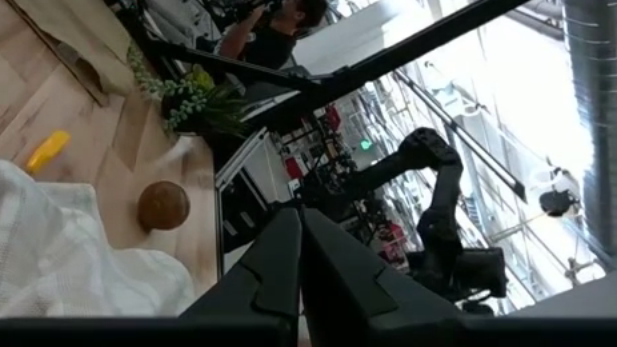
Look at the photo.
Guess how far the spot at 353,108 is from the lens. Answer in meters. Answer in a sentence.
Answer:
I'd say 4.55 m.
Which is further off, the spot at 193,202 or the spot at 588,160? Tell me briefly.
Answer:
Farther: the spot at 588,160
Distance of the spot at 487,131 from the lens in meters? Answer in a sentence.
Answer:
I'd estimate 4.35 m.
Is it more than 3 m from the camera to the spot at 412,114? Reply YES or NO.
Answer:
YES
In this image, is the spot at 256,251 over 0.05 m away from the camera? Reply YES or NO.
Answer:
YES
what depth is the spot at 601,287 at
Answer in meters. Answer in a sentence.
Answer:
It's 3.14 m away.
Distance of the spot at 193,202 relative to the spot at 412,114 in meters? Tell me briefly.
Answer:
4.10 m or so.
